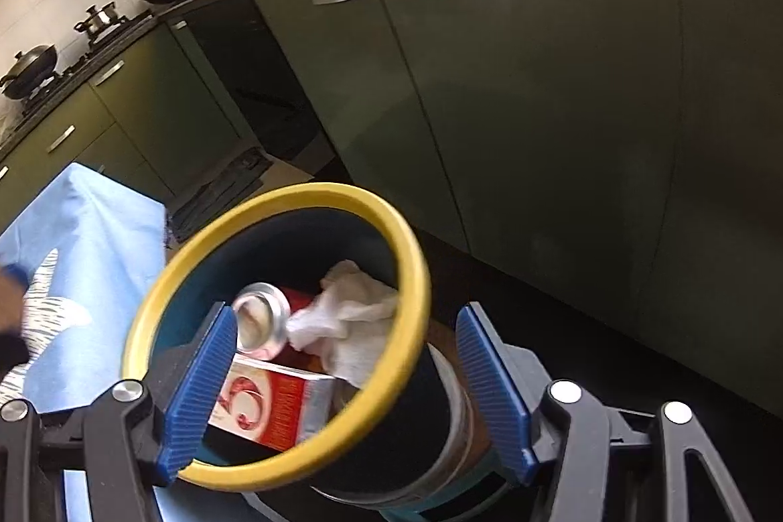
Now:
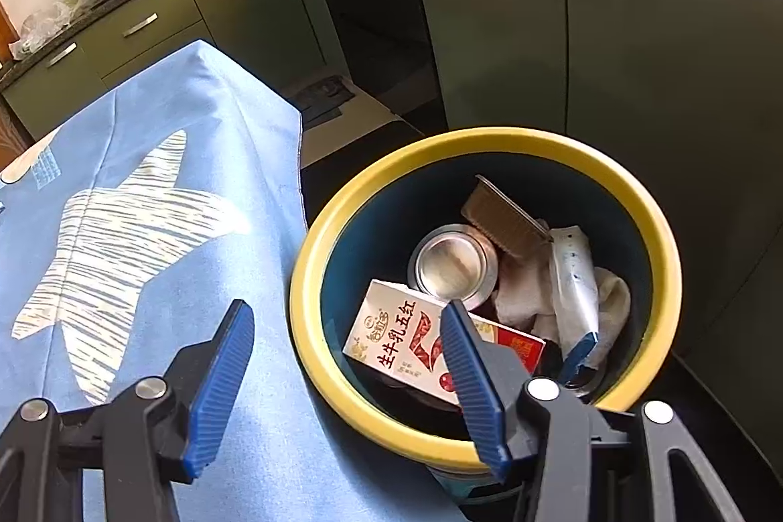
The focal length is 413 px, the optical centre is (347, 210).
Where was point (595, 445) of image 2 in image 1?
on the gripper
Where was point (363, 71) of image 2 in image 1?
[270, 139]
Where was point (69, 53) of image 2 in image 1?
[3, 176]
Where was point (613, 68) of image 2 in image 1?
[455, 81]
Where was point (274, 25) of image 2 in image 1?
[184, 113]
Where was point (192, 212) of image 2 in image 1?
[52, 314]
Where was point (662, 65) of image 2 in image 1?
[494, 62]
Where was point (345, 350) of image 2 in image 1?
hidden
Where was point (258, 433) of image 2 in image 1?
hidden
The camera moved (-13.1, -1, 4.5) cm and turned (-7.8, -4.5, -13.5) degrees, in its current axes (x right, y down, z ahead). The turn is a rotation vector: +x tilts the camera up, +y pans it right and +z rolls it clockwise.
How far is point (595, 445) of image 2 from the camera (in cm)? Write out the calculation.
Same point in image 1: it moves with the camera, so can't triangulate
Estimated depth ≈ 6.0 cm
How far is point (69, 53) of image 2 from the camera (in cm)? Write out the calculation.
Same point in image 1: (3, 176)
Lens distortion: too large to triangulate
Estimated depth ≈ 122.3 cm
